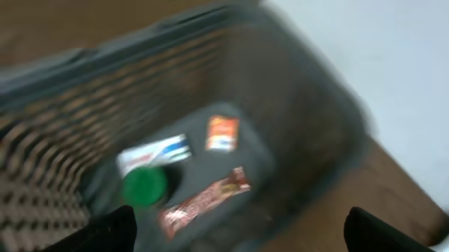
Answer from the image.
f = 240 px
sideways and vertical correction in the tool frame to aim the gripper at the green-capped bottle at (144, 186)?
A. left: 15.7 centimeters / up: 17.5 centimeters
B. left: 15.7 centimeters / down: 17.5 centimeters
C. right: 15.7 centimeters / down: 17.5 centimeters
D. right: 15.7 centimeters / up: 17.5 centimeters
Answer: B
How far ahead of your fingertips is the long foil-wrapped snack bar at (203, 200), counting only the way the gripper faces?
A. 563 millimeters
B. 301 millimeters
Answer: B
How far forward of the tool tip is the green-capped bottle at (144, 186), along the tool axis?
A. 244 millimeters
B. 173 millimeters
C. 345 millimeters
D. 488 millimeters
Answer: A
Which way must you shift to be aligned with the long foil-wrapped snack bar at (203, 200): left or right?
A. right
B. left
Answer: B
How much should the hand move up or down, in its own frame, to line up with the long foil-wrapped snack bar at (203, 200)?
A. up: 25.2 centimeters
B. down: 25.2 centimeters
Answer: B
